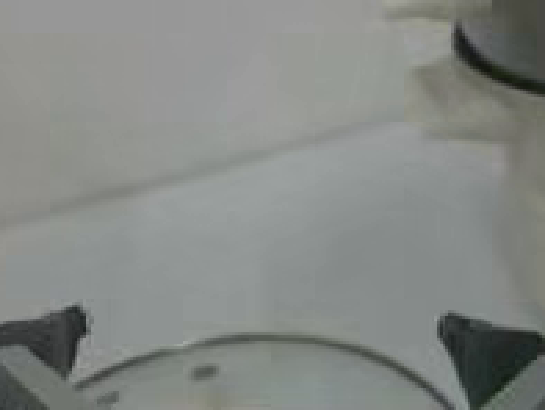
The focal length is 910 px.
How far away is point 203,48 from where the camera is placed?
0.73 meters

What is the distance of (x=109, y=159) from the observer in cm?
76.5

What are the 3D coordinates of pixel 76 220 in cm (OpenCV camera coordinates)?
(-16.3, 1.1, 75.1)

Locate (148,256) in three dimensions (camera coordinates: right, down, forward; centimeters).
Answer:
(-9.1, 3.6, 66.4)

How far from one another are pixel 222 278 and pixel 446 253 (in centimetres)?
14.7

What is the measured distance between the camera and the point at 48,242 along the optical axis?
2.400 ft

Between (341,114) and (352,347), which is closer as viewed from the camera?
(352,347)

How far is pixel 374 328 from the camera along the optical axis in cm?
52.4

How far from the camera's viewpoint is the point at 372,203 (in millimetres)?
648

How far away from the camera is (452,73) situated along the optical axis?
449mm

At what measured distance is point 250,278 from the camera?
602 mm

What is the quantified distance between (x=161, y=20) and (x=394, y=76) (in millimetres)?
194

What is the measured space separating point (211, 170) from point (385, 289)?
0.26 metres

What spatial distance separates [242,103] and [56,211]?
18.6cm

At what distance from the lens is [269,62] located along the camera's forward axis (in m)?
0.73

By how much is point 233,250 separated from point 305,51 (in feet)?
0.62

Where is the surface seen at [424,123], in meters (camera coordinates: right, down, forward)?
(0.073, -0.040, 0.440)

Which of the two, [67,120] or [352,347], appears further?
[67,120]

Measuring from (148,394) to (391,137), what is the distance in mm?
308

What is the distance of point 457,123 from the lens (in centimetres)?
42.7
